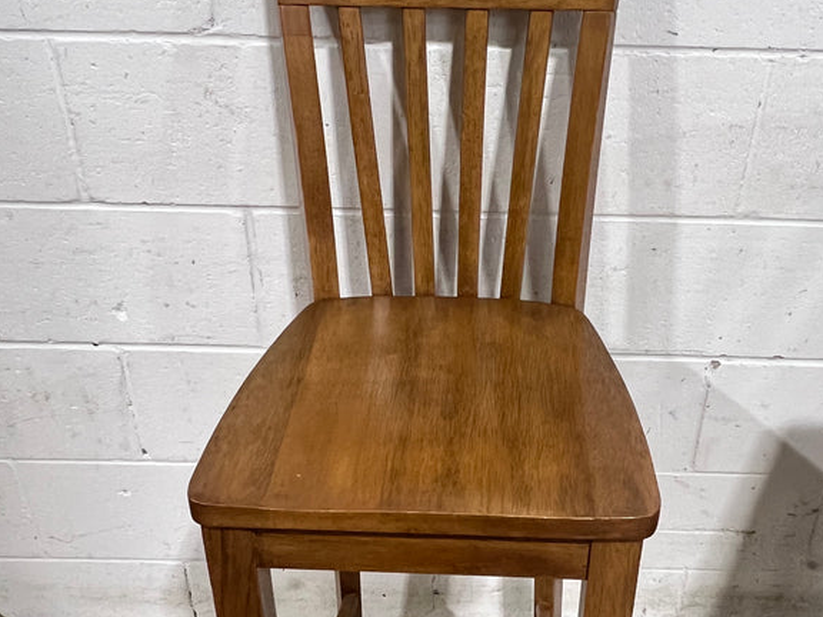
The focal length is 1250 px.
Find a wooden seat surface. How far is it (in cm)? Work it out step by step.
Position in the image: (432, 426)
Endpoints: (217, 430), (637, 426)
Span in the image = √((637 − 217)² + (430 − 426)²) = 420 px
Actual span ≈ 40.3 cm
Distance from the camera = focal length × actual span ÷ span in the image = 1250 × 40.3 ÷ 420 = 119.9 cm
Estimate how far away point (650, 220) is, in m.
1.52
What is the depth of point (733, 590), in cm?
182.4
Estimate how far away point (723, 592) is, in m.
1.83
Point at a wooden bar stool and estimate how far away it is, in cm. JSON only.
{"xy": [433, 383], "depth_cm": 126.6}
